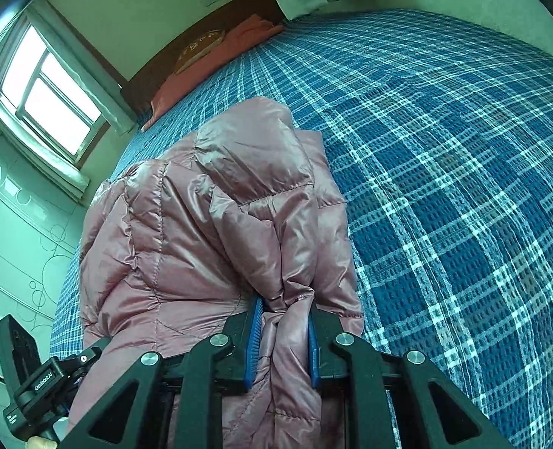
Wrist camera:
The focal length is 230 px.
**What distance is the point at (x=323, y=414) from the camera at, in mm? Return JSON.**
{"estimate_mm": 66}

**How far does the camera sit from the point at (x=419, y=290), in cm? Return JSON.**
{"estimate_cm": 9.4}

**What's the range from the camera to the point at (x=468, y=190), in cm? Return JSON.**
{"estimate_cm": 10.1}

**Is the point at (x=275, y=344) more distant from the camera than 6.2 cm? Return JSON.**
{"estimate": true}

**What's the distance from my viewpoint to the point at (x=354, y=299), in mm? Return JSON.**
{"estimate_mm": 103}

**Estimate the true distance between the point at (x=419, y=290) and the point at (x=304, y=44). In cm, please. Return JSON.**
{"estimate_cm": 60.2}

